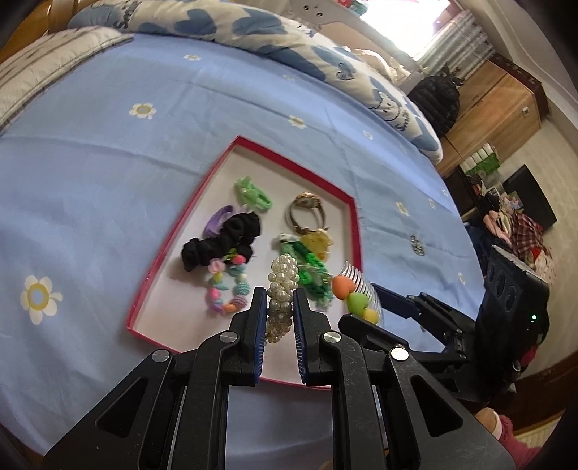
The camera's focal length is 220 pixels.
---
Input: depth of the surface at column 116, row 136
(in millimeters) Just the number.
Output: 217
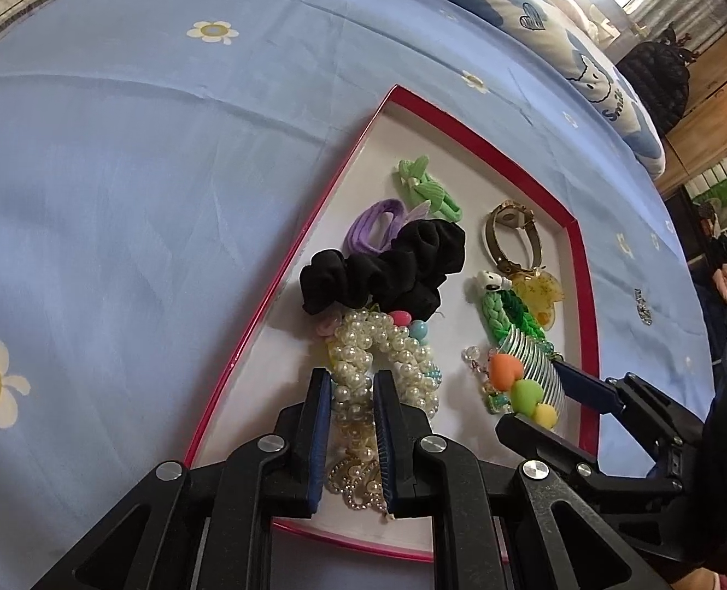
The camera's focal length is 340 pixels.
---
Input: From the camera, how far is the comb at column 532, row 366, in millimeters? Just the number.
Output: 153
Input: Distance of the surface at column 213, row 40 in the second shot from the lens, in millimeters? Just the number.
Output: 197
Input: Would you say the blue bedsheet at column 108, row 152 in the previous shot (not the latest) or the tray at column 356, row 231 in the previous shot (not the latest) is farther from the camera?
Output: tray
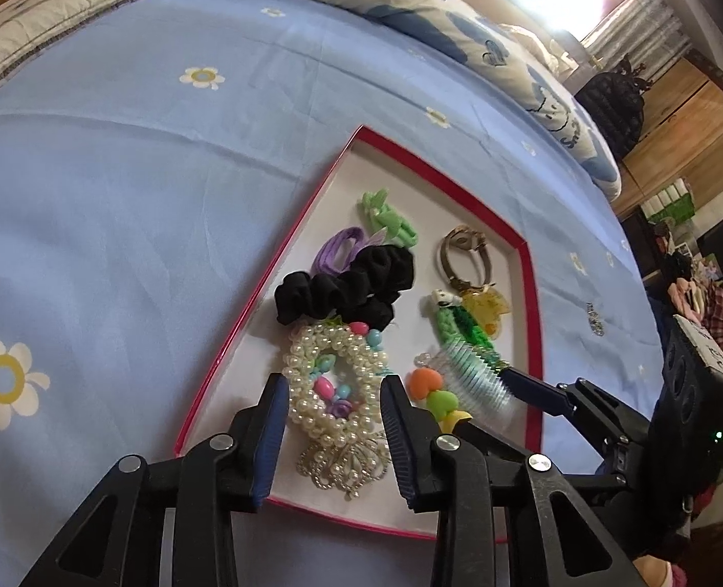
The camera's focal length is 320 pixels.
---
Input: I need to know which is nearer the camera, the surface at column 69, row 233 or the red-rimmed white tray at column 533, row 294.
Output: surface at column 69, row 233
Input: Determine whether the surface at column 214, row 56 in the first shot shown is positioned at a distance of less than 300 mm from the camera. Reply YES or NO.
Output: NO
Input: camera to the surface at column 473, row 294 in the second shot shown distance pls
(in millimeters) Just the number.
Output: 200
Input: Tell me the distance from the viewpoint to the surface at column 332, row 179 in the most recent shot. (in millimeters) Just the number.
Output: 233
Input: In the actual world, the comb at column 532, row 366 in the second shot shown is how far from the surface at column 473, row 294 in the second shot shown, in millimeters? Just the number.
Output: 62
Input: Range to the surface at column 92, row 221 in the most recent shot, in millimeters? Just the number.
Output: 130
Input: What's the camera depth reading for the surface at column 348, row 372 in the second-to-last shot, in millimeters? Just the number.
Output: 120
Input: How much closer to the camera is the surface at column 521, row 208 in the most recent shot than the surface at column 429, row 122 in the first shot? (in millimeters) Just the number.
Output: 1265
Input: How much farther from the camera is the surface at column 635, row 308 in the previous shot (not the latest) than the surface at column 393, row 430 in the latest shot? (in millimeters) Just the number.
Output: 246
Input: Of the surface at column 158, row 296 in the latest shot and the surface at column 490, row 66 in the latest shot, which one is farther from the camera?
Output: surface at column 490, row 66 in the latest shot
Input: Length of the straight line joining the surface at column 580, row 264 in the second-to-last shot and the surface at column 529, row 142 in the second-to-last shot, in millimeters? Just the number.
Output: 186
